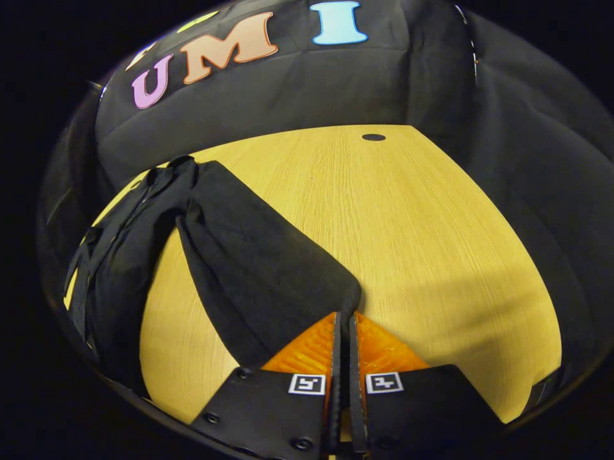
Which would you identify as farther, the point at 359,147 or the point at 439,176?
the point at 359,147

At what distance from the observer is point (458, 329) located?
0.122 m

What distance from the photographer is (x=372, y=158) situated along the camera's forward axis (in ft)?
1.142

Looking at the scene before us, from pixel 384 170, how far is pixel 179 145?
2.752ft

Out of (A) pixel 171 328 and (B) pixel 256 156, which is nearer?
(A) pixel 171 328

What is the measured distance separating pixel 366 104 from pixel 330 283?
0.672 m

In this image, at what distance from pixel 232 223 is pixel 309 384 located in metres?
0.235

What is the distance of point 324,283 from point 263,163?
33.0 centimetres

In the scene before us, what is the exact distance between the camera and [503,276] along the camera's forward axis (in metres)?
0.144

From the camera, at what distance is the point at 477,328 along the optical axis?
0.117 meters

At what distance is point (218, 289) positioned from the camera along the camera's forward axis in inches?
7.35

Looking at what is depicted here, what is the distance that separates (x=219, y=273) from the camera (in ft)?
0.667

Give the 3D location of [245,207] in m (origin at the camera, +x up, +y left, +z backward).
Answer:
(0.036, 0.085, -0.283)

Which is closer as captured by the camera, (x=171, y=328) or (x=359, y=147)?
(x=171, y=328)

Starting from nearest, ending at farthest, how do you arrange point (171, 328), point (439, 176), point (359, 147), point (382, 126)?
point (171, 328) → point (439, 176) → point (359, 147) → point (382, 126)

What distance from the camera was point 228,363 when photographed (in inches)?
5.27

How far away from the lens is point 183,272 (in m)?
0.222

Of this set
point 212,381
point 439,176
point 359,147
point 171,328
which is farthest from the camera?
point 359,147

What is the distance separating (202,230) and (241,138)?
1.972 feet

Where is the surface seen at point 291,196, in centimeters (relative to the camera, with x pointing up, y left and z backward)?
(5.3, 2.1, -28.9)

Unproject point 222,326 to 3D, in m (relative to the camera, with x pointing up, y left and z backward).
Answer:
(-0.091, 0.077, -0.154)

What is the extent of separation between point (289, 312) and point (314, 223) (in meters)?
0.117

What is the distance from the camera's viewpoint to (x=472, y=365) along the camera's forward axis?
0.093 m
